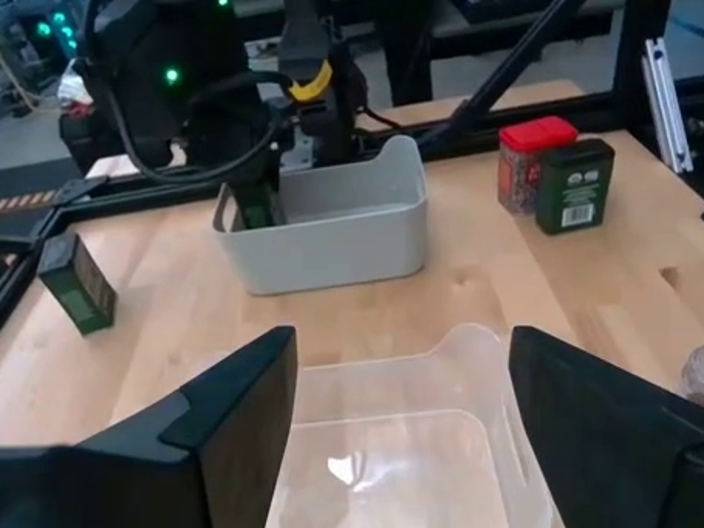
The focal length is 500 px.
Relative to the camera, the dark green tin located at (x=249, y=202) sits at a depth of 0.481 m.
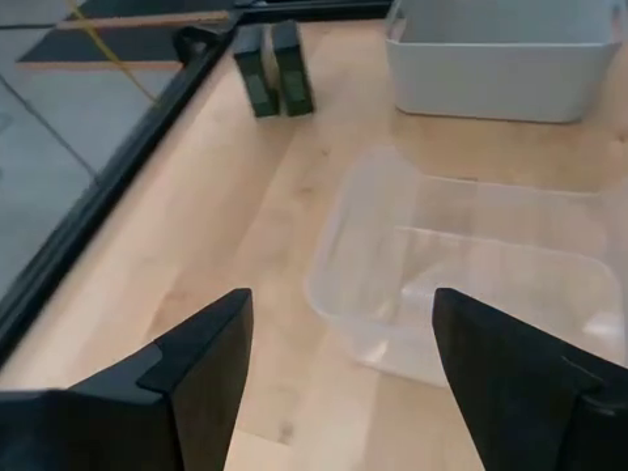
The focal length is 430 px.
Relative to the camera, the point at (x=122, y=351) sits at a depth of 0.330 m.
